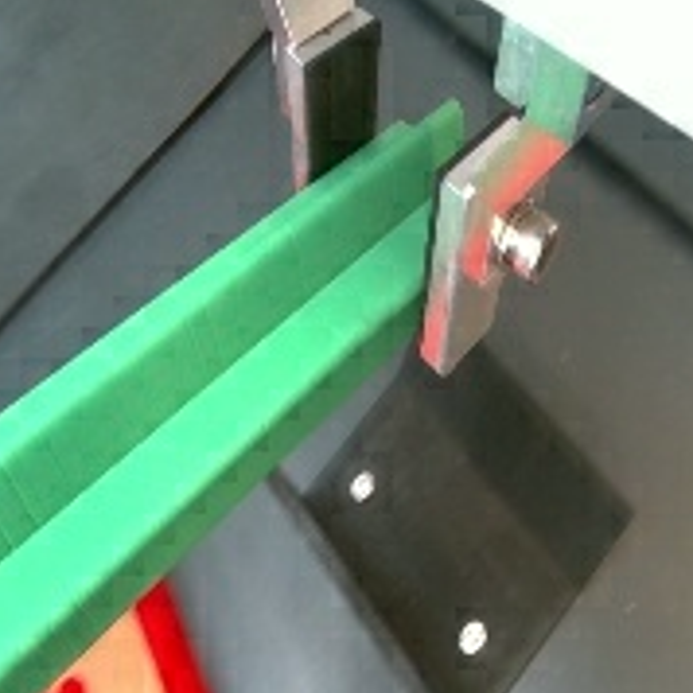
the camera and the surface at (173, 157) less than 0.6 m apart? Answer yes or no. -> Yes
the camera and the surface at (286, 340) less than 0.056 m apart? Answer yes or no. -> No
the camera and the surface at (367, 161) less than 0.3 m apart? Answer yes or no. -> Yes
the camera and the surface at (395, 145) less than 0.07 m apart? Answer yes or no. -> No
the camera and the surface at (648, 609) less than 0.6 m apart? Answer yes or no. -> Yes
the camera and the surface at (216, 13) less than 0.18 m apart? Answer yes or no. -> No
